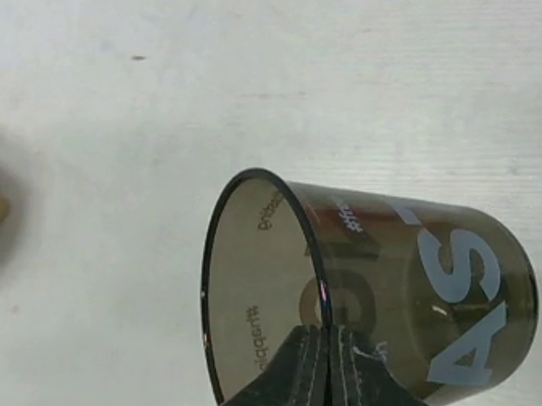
Question: What is the distance between the camera and the surface at (412, 44)? No need to be exact. Say it as you would aloud.
Answer: forty centimetres

Question: I need to know: is the surface at (383, 339) nearer the camera than the surface at (402, 216) is? (Y/N)
Answer: Y

Question: please estimate depth for the surface at (436, 284)
No need to be exact. Say it as you would aloud.
Answer: eighteen centimetres

Question: At what distance from the camera does the surface at (331, 256) appear? No need to be exact. Say it as you would aloud.
Answer: sixteen centimetres

Question: What's the camera's distance to the surface at (384, 376)? No need to be exact. Say it as you would aloud.
Answer: ten centimetres

